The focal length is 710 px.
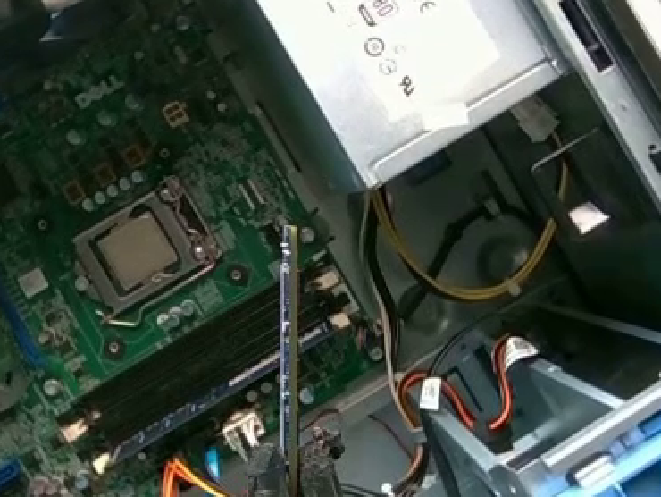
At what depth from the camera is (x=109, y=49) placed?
36.1cm

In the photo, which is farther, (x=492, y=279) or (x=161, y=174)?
(x=492, y=279)

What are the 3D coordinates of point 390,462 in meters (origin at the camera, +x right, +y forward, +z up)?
(0.032, 0.406, -0.117)

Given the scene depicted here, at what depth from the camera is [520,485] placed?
0.822 ft

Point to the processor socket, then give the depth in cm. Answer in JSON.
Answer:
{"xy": [143, 252], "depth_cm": 36.3}

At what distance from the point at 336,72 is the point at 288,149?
145mm

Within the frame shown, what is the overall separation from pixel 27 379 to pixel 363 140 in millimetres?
234

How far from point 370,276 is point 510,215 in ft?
0.284

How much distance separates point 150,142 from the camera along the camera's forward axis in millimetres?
365

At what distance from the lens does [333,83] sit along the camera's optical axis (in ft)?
0.776

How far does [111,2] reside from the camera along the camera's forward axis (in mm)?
282

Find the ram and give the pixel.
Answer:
(286, 333)

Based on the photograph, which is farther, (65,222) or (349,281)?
(349,281)

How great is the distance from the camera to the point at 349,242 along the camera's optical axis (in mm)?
391

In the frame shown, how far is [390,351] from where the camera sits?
37.9 centimetres

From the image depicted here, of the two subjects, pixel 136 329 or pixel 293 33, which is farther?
pixel 136 329

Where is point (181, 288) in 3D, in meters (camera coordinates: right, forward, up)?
(-0.079, 0.372, -0.021)

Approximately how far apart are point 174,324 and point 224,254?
0.045 meters

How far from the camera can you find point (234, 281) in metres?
0.376
